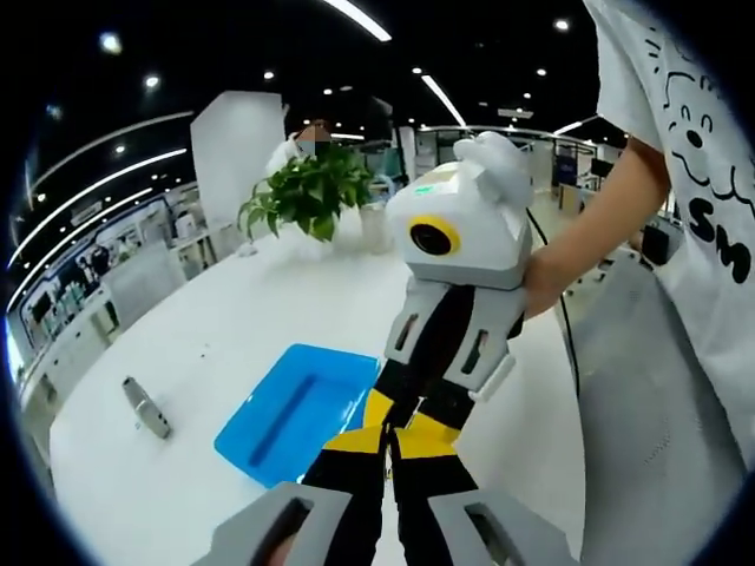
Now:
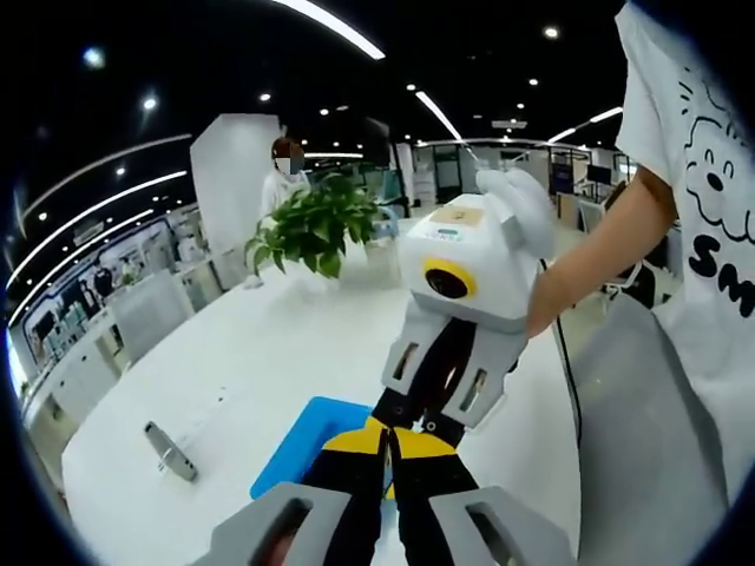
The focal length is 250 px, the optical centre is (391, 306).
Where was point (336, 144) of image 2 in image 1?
[339, 125]
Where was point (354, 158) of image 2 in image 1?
[356, 140]
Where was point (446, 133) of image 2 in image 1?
[450, 119]
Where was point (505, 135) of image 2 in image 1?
[510, 124]
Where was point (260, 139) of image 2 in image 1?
[261, 117]
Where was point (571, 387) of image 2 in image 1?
[571, 356]
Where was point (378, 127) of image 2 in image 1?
[381, 107]
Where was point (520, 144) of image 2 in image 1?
[525, 134]
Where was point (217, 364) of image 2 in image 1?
[204, 324]
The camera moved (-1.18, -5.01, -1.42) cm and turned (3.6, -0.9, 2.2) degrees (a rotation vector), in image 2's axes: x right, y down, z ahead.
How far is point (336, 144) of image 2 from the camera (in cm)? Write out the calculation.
In image 1: (339, 125)
Lens distortion: too large to triangulate
Depth by eye ≈ 438.0 cm
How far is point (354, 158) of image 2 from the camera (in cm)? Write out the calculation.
In image 1: (356, 140)
Lens distortion: too large to triangulate
Depth by eye ≈ 470.0 cm
